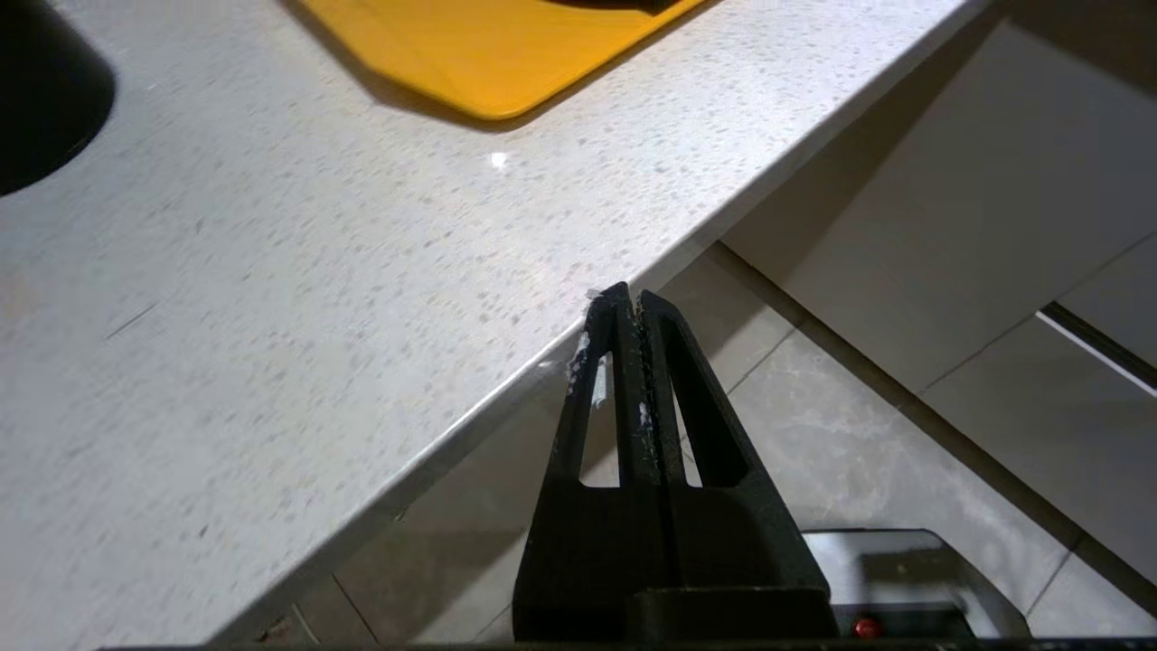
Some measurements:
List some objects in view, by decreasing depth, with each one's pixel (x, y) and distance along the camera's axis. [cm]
1. white cabinet: [1080, 433], 82.8 cm
2. black object: [1060, 316], 73.9 cm
3. white cabinet: [1034, 166], 64.6 cm
4. yellow tray: [492, 60], 35.6 cm

